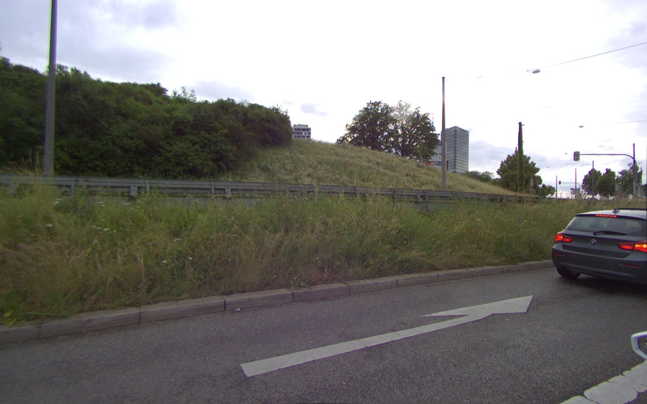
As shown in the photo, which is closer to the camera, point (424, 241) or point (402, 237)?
point (424, 241)

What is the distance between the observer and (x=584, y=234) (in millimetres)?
6084

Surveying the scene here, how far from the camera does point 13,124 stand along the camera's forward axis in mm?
16755

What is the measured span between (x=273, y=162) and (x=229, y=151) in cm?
456

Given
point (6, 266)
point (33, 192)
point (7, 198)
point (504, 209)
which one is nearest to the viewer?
point (6, 266)

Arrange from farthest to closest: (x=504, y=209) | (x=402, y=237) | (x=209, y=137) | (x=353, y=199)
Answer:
(x=209, y=137)
(x=504, y=209)
(x=353, y=199)
(x=402, y=237)

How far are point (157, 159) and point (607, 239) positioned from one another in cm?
2128

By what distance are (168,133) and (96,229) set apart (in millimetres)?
18165

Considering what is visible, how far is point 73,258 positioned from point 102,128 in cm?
1903

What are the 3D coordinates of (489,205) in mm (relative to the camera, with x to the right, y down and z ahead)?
(5159, 38, 10500)

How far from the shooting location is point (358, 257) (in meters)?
6.49

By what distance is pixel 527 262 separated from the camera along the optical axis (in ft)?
25.4

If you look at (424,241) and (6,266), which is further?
(424,241)

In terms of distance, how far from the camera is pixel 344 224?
22.1 ft

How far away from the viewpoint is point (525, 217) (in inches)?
360

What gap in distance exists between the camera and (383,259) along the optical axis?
647 cm

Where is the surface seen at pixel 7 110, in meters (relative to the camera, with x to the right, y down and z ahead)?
(-16.18, -4.59, 16.85)

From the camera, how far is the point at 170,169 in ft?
68.8

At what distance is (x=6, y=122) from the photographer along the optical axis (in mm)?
16685

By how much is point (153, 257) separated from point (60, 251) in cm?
113

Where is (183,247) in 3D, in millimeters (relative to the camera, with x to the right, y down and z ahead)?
(-2343, 687, 5466)

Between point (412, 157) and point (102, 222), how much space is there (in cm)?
4622

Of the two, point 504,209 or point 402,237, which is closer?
point 402,237
